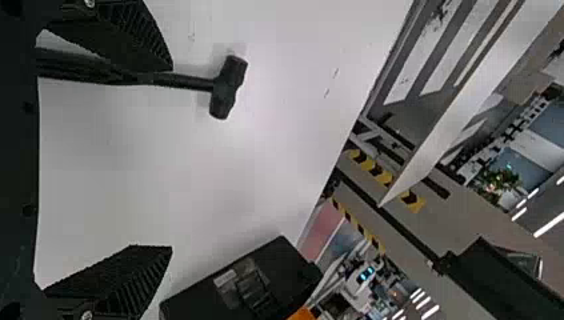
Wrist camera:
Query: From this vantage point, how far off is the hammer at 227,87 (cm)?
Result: 30.9 cm
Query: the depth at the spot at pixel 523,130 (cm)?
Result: 1049.3 cm
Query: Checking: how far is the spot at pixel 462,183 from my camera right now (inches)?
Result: 99.6 in
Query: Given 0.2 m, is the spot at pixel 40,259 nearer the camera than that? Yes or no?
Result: No
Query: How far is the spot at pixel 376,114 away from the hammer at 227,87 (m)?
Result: 2.462 m
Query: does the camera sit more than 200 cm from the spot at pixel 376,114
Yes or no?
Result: Yes
